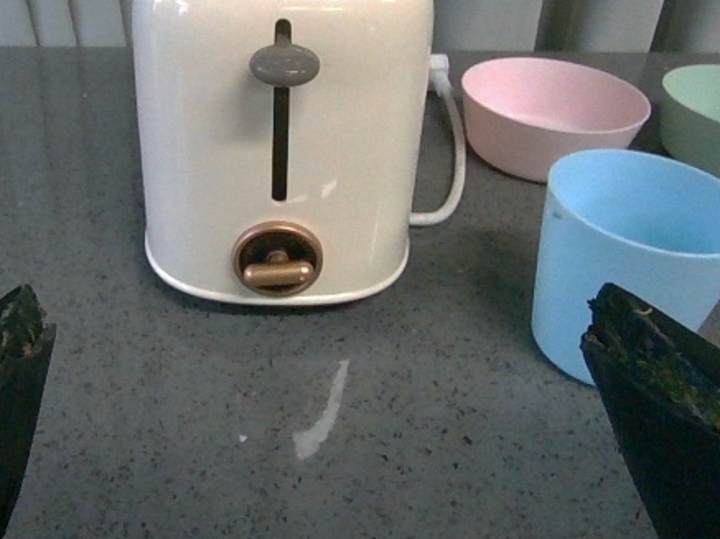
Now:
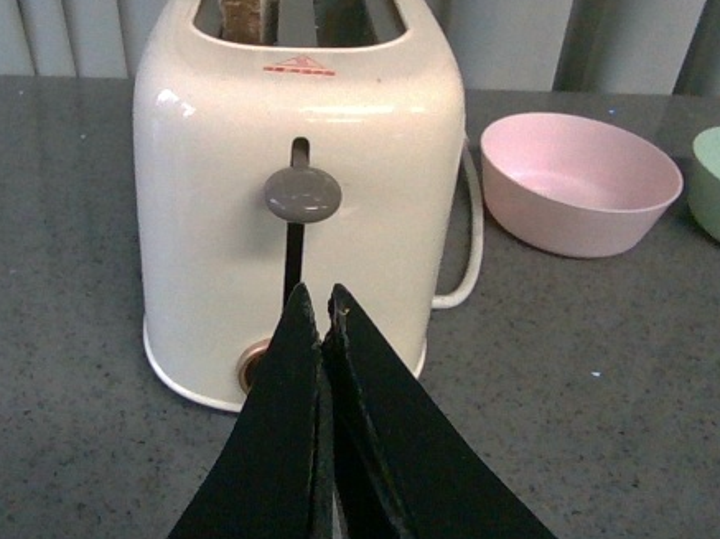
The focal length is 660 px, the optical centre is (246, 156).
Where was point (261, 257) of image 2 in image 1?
[250, 141]
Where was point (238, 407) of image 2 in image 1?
[234, 298]
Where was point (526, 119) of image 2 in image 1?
[505, 63]
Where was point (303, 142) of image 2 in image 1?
[286, 24]
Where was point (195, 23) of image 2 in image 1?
out of view
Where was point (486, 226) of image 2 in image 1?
[468, 159]
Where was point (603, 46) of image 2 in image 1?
[582, 8]
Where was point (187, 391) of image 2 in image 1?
[185, 285]
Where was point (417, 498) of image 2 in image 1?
on the gripper
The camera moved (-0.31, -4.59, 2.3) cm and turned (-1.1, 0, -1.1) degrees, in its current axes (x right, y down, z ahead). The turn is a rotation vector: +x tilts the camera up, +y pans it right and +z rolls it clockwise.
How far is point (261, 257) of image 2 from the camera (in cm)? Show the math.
In image 1: (250, 141)
Lens distortion: small
Corrected for the turn = (250, 141) rotated by (1.1, 0, 1.1) degrees = (250, 128)
Parallax in y = 128 - 257 = -129 px
Pixels from centre = 128 - 156 = -28 px
Depth = (focal length × move down - pixels from centre × move ahead) / parallax = (660 × (-4.59) - (-28) × 2.3) / (-129) = (-3029.4 - (-64.4)) / (-129) = -2965 / (-129) = 23.0 cm
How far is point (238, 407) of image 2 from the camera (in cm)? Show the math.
In image 1: (234, 298)
Lens distortion: small
Corrected for the turn = (234, 298) rotated by (1.1, 0, 1.1) degrees = (231, 285)
Parallax in y = 285 - 407 = -122 px
Pixels from centre = 285 - 156 = 129 px
Depth = (focal length × move down - pixels from centre × move ahead) / parallax = (660 × (-4.59) - 129 × 2.3) / (-122) = (-3029.4 - 296.7) / (-122) = -3326.1 / (-122) = 27.3 cm
